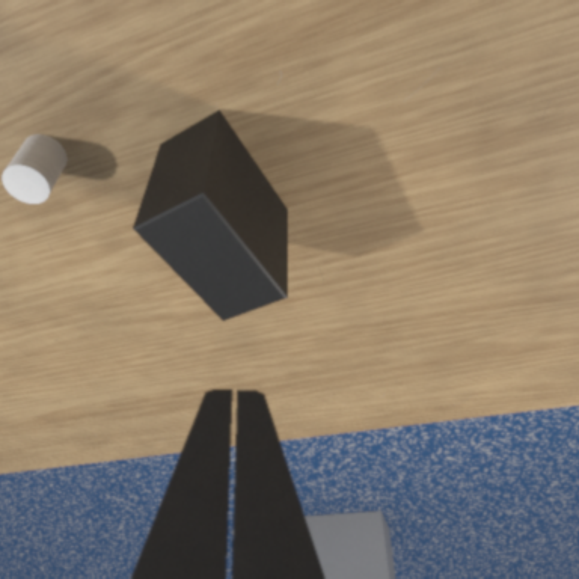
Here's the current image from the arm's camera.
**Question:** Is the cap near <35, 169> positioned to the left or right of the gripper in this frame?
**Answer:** Left.

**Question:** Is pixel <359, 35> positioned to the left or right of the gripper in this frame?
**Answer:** Right.

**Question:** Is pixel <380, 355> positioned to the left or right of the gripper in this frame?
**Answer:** Right.

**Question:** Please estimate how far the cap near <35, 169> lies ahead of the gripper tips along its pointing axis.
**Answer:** 11.7 centimeters.

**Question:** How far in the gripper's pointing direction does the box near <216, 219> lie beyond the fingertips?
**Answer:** 7.5 centimeters.

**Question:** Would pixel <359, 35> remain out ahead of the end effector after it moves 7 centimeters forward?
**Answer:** Yes.

